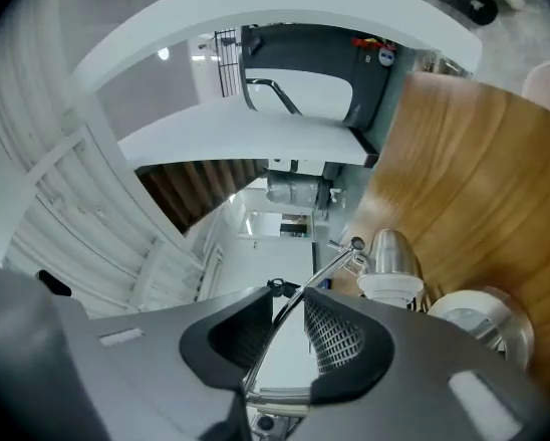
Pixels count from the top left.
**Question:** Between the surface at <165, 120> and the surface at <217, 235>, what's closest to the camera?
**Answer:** the surface at <165, 120>

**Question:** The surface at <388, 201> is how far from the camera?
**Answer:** approximately 0.24 m

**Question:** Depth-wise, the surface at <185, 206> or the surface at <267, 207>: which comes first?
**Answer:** the surface at <185, 206>

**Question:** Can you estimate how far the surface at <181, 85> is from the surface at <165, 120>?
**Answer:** approximately 2.87 m

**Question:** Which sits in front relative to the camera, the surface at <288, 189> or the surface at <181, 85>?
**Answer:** the surface at <288, 189>

